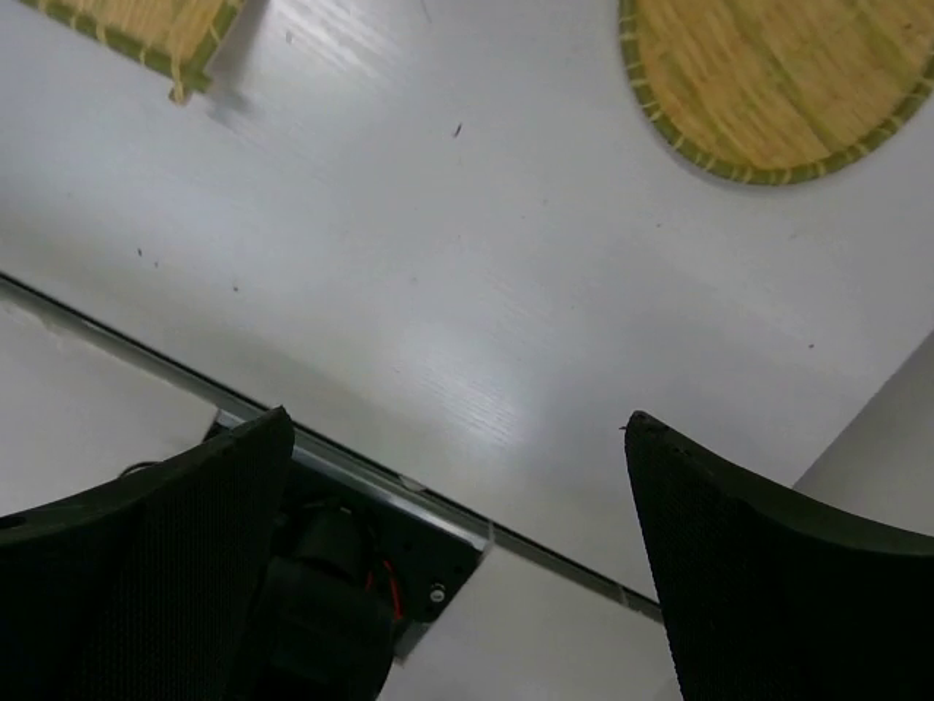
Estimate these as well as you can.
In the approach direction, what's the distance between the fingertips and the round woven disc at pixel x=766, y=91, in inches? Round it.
8 inches
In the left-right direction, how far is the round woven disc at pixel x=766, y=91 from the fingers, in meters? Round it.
Right by 0.16 meters
